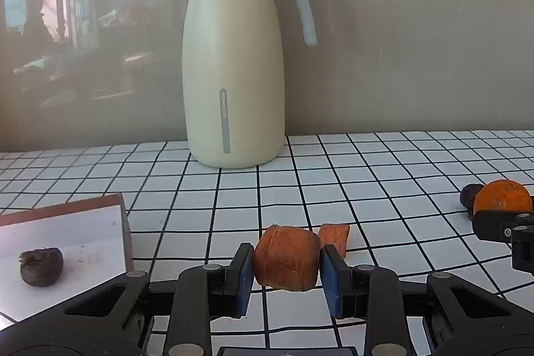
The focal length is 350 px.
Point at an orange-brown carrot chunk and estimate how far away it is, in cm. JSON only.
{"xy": [286, 262], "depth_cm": 13.4}
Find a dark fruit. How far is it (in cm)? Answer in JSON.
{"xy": [41, 265], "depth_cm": 22.1}
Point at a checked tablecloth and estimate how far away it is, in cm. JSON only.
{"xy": [380, 173], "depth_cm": 41.9}
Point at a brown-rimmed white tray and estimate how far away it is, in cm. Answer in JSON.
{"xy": [103, 220], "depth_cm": 28.2}
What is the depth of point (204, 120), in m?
0.406
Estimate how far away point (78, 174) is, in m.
0.416
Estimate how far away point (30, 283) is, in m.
0.218
